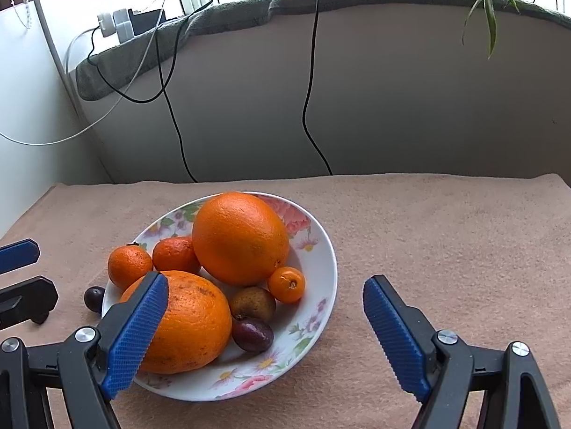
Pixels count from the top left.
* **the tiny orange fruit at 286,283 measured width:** 24 mm
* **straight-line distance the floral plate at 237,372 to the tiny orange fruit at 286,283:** 63 mm
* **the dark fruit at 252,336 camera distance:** 153 mm
